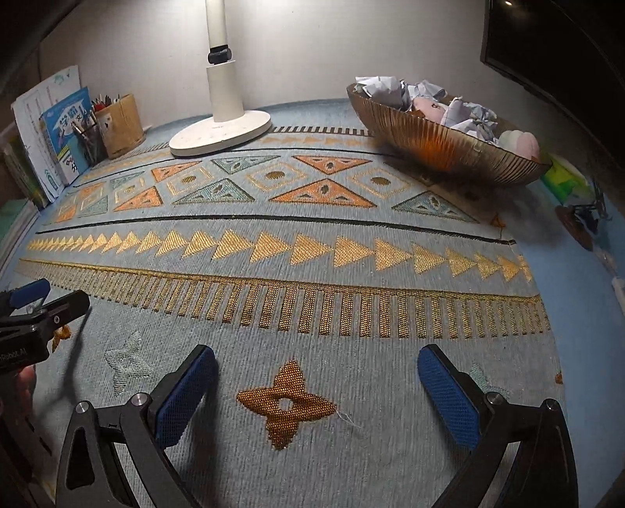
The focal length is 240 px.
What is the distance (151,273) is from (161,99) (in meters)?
0.44

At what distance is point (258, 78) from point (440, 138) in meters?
0.34

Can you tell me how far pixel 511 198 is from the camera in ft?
0.72

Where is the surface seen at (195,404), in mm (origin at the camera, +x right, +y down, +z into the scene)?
(-52, 56, 82)

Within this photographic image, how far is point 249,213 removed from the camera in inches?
7.27

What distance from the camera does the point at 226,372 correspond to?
0.11 m

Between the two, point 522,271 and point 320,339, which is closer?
point 320,339

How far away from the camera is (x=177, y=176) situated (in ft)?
0.77

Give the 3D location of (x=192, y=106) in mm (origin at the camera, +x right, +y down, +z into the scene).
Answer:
(-244, -333, 341)

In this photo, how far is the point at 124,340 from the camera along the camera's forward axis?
11.5cm

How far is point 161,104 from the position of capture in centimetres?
32.6

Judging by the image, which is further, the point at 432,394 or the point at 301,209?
the point at 301,209

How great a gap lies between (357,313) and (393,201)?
11.6 centimetres

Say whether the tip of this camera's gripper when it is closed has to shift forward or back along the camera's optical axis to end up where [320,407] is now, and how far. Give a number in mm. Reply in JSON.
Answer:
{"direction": "back", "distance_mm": 29}

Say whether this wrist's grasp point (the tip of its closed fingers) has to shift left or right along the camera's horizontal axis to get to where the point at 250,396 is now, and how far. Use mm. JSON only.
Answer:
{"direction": "left", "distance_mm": 33}

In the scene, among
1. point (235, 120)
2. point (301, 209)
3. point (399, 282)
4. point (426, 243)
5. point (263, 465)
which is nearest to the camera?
point (263, 465)

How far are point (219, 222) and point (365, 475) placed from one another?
0.639ft

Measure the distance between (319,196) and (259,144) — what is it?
0.15 m

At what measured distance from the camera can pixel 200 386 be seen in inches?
3.53

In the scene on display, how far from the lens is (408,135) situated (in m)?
0.17

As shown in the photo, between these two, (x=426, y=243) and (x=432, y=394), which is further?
(x=426, y=243)

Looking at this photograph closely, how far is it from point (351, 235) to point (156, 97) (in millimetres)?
513

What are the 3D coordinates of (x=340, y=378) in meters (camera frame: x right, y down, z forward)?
(0.012, 0.050, 0.109)

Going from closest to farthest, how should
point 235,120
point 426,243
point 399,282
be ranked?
point 399,282 → point 426,243 → point 235,120

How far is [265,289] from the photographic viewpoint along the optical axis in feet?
0.46

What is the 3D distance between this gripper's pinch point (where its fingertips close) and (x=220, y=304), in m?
0.06

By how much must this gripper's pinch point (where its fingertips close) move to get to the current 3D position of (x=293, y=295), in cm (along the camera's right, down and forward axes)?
(-1.5, -2.5, 0.9)
